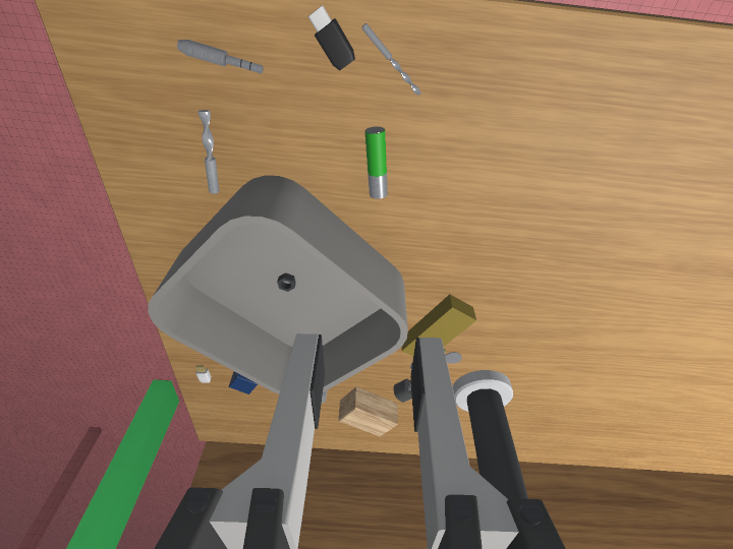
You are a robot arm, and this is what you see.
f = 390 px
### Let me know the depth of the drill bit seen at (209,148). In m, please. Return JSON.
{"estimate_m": 0.367}

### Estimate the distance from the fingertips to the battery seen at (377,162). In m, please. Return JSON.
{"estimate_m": 0.263}

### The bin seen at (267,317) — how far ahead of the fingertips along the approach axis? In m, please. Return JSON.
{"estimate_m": 0.275}

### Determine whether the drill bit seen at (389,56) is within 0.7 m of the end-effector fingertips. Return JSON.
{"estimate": true}

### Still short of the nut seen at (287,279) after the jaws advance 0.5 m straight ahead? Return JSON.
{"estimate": false}

